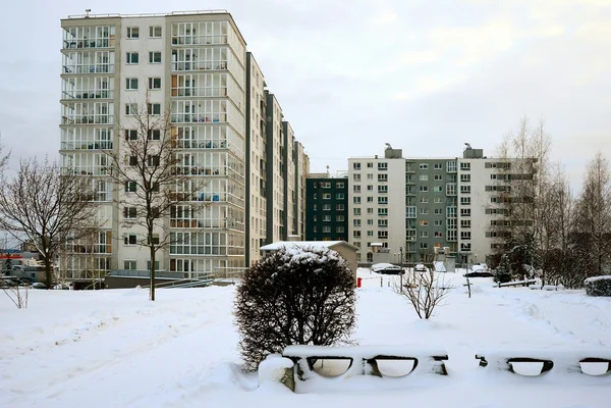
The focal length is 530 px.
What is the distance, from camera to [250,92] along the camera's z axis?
60750 millimetres

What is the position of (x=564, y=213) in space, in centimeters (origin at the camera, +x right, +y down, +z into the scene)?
(1856, 69, 3812)

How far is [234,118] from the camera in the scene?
2148 inches

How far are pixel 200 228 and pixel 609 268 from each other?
3409 centimetres

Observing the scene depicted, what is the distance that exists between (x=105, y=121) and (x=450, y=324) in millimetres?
48075

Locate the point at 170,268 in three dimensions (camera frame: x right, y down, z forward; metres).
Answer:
(-12.87, 6.17, 50.78)

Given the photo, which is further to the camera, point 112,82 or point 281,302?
point 112,82

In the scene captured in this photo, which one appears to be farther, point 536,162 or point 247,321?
point 536,162

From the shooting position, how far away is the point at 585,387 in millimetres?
7508

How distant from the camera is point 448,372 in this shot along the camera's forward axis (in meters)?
8.12

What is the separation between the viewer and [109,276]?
43562mm

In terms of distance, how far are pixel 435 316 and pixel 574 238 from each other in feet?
80.4

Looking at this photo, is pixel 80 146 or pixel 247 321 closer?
pixel 247 321

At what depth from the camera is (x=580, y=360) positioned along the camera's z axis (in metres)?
7.91

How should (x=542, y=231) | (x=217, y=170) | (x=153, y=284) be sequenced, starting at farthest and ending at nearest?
(x=217, y=170)
(x=542, y=231)
(x=153, y=284)

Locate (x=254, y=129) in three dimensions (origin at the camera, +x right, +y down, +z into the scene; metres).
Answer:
(-6.05, -8.81, 62.62)

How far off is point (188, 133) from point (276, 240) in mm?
23449

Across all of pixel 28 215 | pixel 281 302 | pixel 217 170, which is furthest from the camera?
pixel 217 170

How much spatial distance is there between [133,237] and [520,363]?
47.1m

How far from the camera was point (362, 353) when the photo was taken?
7852mm

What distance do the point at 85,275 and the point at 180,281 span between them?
1623 cm

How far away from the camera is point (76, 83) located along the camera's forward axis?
55000mm

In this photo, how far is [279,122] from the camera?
251 feet
